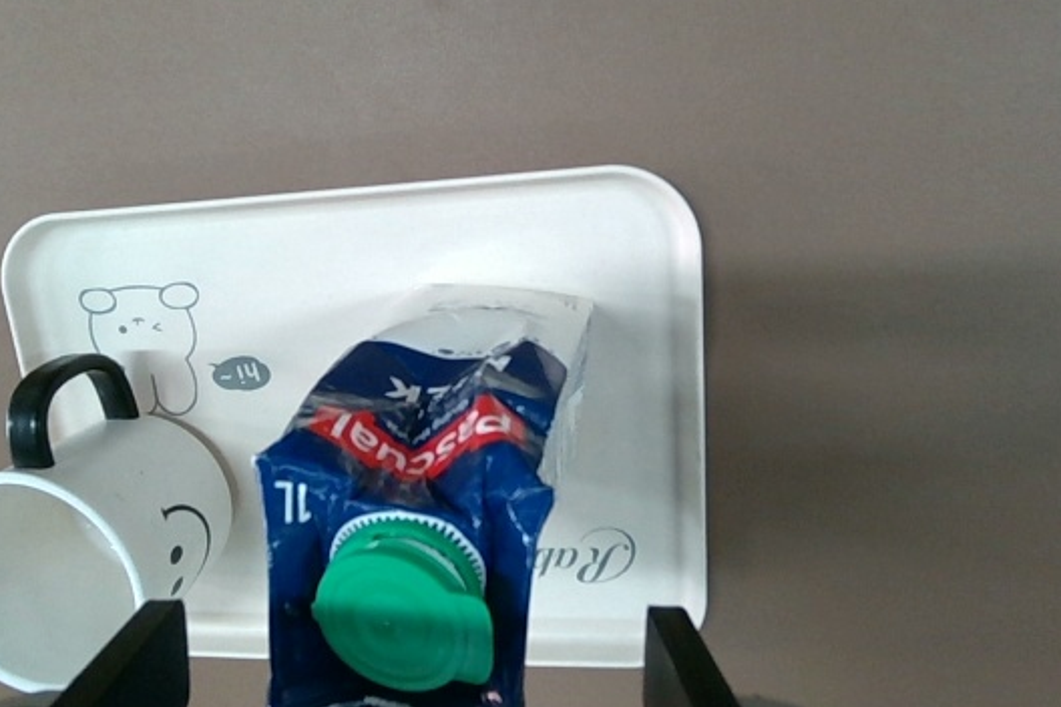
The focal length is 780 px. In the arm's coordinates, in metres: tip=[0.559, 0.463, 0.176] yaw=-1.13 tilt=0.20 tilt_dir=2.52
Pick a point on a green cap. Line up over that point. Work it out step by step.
Green cap: at (408, 613)
Going straight down, the gripper lands at: (424, 625)
Gap right in the picture ≈ 0.003 m
Gap up in the picture ≈ 0.015 m
Picture right, in the arm's axes = (cos(yaw), sin(yaw)) = (cos(-1.13), sin(-1.13)) = (0.427, -0.904)
Picture up, in the arm's axes = (-sin(yaw), cos(yaw)) = (0.904, 0.427)
Move = gap right × picture right + gap up × picture up = 0.003 × (0.427, -0.904) + 0.015 × (0.904, 0.427) = (0.015, 0.004) m
New position = tip + move = (0.559, 0.463) + (0.015, 0.004) = (0.574, 0.467) m
Length of the move = √(0.015² + 0.004²) = 0.016 m
Lined up to begin with (within 0.02 m)? 0.016 < 0.02, so yes
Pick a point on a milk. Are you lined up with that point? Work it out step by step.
Milk: at (420, 458)
Going straight down, the gripper lands at: (424, 625)
Gap right in the picture ≈ -0.002 m
Gap up in the picture ≈ 0.033 m
Picture right, in the arm's axes = (cos(yaw), sin(yaw)) = (cos(-1.13), sin(-1.13)) = (0.427, -0.904)
Picture up, in the arm's axes = (-sin(yaw), cos(yaw)) = (0.904, 0.427)
Move = gap right × picture right + gap up × picture up = -0.002 × (0.427, -0.904) + 0.033 × (0.904, 0.427) = (0.029, 0.016) m
New position = tip + move = (0.559, 0.463) + (0.029, 0.016) = (0.588, 0.479) m
Length of the move = √(0.029² + 0.016²) = 0.033 m
Lined up (within 0.02 m)? 0.033 ≥ 0.02, so no
